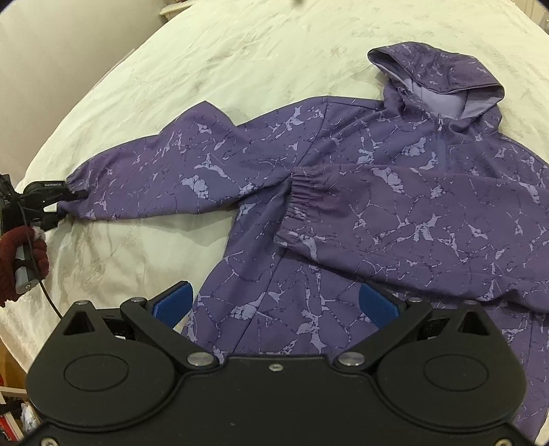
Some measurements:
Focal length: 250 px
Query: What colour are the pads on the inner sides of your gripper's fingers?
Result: Blue.
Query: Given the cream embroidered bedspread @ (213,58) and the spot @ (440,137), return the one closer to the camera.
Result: spot @ (440,137)
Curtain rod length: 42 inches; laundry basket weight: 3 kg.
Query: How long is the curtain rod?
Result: 42 inches.
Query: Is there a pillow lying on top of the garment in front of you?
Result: No, there isn't.
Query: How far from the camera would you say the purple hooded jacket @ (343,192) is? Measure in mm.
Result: 259
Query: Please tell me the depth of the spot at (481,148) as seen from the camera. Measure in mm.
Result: 243
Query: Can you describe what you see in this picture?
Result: A purple patterned garment with one sleeve stretched out lies on a cream bed cover, with my black gripper with blue pads in the foreground and another device held by a dark red glove at the left edge.
